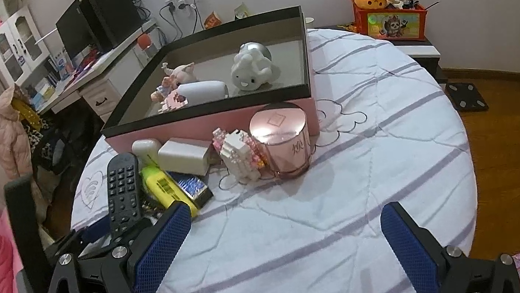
To pick up the pink jar, how wide is it across (mm)?
41
length the pink jar please
(Unit: mm)
62
Measure how far the white elephant toy @ x=251, y=71 and the pink jar @ x=286, y=141 are from each other. (Unit: mm)
133
Give the depth of the remote relative to the camera. (Unit: mm)
197
What's the depth of the white elephant toy in this frame (mm)?
261
how far is the pig doll @ x=178, y=72 from the remote @ x=121, y=185 in real life
(Unit: mm)
177
